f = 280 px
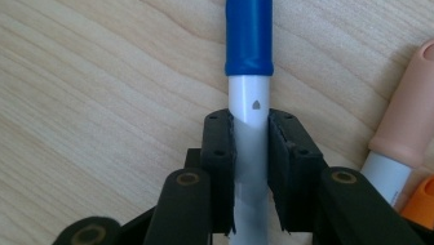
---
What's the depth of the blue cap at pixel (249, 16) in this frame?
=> 8 cm
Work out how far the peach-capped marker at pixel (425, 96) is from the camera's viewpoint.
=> 9 cm
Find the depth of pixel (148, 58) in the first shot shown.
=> 11 cm
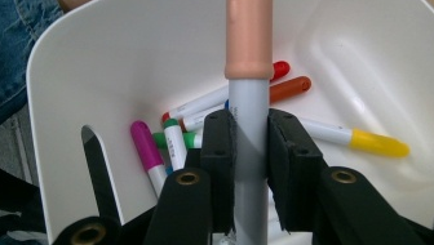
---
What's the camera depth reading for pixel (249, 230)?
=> 10 cm
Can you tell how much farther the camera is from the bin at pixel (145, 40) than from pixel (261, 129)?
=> 11 cm
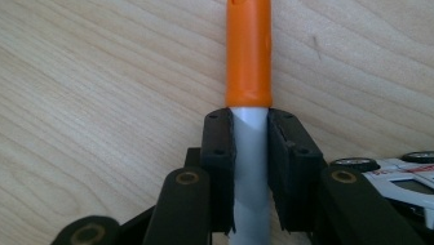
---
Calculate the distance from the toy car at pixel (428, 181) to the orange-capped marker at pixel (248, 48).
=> 6 cm
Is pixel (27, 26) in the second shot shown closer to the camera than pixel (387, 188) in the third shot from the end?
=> Nope
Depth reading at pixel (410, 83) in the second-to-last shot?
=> 23 cm
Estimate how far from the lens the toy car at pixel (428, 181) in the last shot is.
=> 7 cm
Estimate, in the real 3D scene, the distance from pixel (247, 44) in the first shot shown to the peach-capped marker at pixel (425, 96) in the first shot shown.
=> 6 cm
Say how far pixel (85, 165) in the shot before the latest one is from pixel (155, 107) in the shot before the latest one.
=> 12 cm
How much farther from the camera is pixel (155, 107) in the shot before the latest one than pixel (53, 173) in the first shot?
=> 16 cm
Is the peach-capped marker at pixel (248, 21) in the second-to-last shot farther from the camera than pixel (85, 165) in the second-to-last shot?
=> Nope
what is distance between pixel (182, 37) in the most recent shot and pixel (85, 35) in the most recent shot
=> 4 cm
